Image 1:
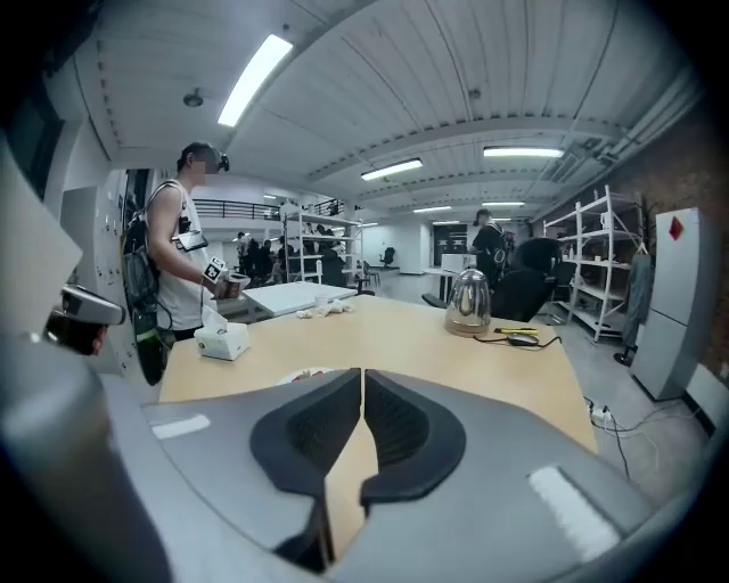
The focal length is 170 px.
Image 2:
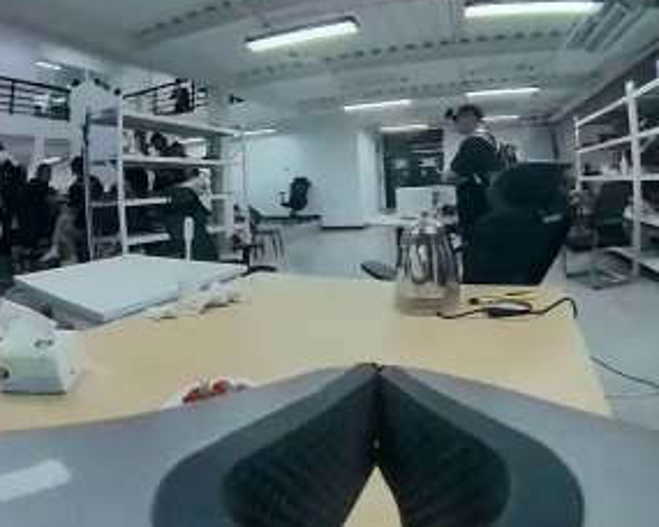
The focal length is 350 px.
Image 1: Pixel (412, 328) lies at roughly 0.6 metres from the camera.
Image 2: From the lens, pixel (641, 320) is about 1.9 metres away.
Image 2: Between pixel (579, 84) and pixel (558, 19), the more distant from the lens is pixel (579, 84).
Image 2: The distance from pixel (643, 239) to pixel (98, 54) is 6.4 metres.
